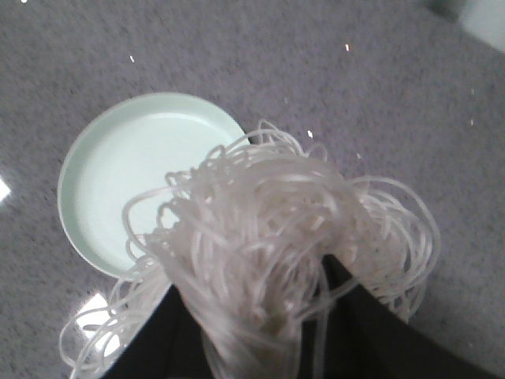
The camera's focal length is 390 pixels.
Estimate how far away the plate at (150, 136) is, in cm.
36.7
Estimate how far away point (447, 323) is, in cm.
32.0
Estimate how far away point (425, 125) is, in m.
0.398
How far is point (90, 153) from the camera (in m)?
0.389
